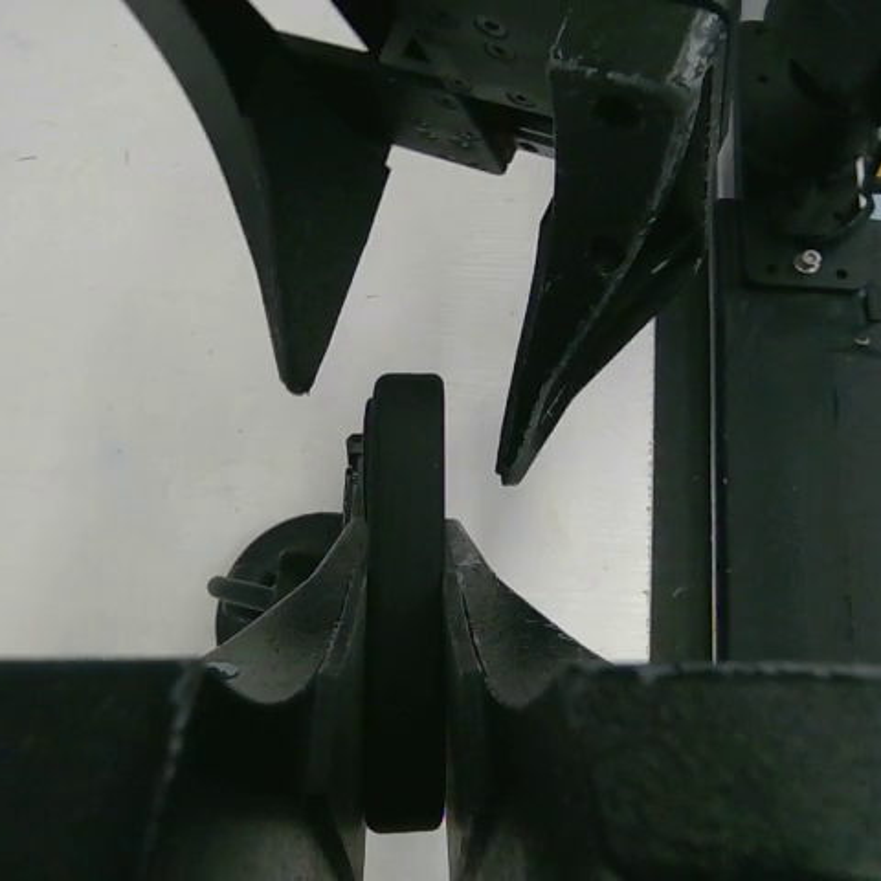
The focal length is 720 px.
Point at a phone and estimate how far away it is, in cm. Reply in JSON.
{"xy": [404, 441], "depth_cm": 12.9}
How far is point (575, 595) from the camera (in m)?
0.38
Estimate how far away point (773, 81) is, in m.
0.40
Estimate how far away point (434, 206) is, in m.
0.45
